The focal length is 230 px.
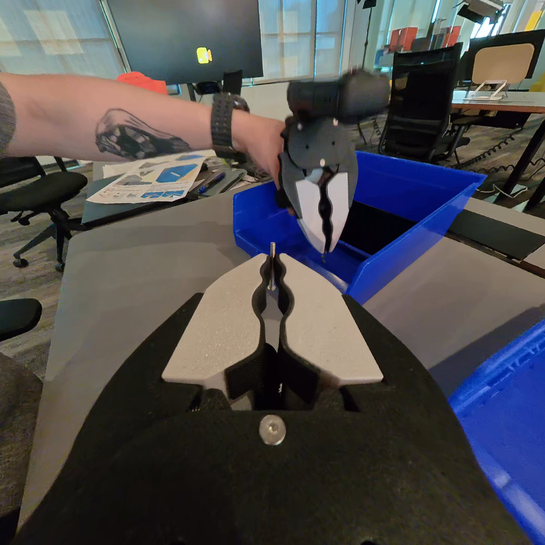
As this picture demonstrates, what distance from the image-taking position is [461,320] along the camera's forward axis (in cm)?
26.4

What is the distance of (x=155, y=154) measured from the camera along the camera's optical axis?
32.2cm

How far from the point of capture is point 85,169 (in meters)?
3.590

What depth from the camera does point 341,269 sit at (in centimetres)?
33.8

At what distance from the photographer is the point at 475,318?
0.263 meters

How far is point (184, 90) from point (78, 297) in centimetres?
509.0

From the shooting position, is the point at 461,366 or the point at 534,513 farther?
the point at 461,366

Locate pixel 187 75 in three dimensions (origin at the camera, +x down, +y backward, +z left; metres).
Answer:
(-2.445, -2.835, 1.058)

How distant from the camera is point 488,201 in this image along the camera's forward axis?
189.1cm

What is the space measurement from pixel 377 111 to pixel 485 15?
10.033 ft

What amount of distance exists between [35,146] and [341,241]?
0.440 meters

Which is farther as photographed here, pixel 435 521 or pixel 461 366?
pixel 461 366

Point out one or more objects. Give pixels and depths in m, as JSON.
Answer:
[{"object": "grey table", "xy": [147, 250], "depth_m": 0.412}, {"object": "dark screen", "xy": [189, 38], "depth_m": 2.663}, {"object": "pen", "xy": [211, 183], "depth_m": 0.667}, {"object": "thin silver screw", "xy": [272, 249], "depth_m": 0.134}, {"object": "blue bin", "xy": [412, 177], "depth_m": 0.378}]

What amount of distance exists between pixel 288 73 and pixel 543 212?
5.069 meters

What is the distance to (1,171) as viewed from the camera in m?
1.513

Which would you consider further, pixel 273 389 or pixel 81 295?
pixel 81 295

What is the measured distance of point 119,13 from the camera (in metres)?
2.339

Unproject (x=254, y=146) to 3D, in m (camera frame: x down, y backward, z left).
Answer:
(-0.155, -0.283, 0.023)
